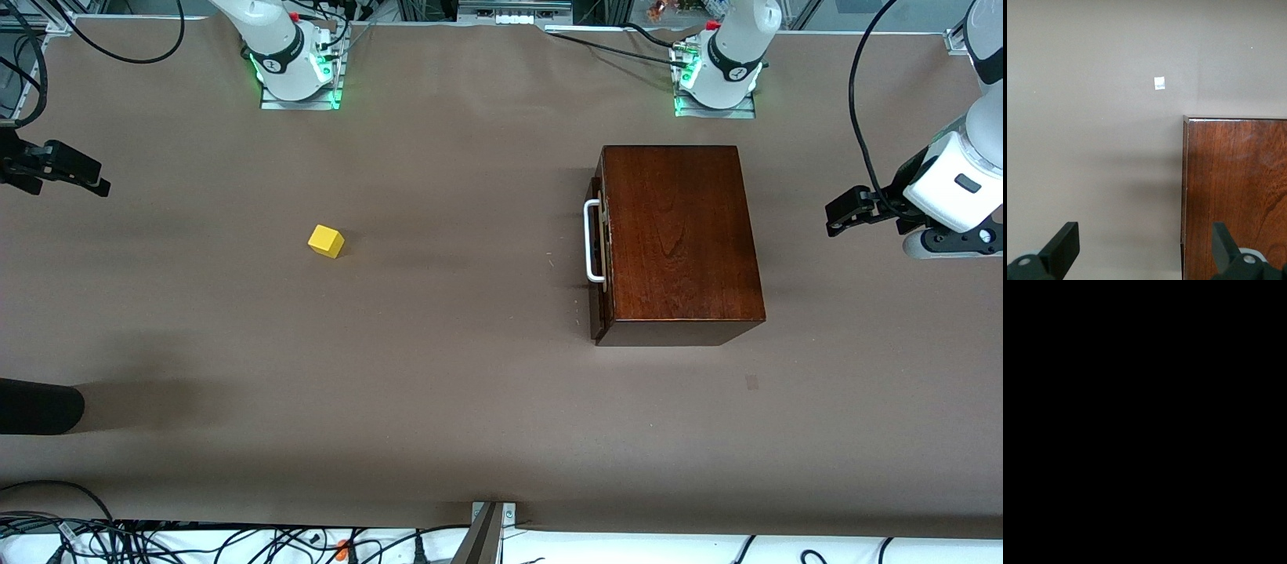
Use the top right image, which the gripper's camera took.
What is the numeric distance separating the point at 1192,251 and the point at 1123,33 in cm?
49.5

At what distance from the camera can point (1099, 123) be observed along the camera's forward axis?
22.83 inches

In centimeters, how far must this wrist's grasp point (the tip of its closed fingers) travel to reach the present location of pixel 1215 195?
22.4

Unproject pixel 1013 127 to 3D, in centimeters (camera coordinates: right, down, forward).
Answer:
(-34.7, -3.3, 60.7)

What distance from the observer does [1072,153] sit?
1.962 feet

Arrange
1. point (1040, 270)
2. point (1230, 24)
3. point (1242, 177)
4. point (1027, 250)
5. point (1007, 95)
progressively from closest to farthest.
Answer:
point (1040, 270) < point (1242, 177) < point (1230, 24) < point (1007, 95) < point (1027, 250)

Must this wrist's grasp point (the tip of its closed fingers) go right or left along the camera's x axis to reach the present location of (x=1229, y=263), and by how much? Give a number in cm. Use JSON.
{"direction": "right", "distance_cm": 4.2}

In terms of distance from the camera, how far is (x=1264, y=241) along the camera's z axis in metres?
0.357

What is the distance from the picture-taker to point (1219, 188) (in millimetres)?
354

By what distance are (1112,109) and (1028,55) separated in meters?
0.249

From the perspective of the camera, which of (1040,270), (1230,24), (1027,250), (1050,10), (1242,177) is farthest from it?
(1027,250)

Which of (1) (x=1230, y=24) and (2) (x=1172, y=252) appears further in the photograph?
(2) (x=1172, y=252)

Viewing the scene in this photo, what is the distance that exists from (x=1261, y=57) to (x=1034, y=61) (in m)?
0.553

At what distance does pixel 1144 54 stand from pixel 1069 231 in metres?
0.487

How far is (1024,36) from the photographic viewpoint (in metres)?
0.574

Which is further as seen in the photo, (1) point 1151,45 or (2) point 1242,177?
(1) point 1151,45

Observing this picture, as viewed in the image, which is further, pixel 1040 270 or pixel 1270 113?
pixel 1270 113

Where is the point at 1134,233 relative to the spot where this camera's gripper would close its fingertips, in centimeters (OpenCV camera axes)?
(-3.2, 18.7, 44.1)

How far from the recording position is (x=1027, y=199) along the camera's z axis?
2.061 feet

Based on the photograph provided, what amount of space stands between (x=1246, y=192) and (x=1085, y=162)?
15.87 inches

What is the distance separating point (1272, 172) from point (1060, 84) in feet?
1.681

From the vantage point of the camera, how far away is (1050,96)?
586 mm

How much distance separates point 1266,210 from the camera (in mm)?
351

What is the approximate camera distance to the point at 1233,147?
344 millimetres

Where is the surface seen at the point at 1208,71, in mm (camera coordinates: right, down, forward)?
(148, -163, 535)

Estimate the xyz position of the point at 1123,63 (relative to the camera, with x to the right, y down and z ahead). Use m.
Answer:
(-0.055, -0.186, 0.555)

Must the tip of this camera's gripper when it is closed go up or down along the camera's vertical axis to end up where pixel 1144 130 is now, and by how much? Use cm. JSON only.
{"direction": "up", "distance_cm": 8.8}
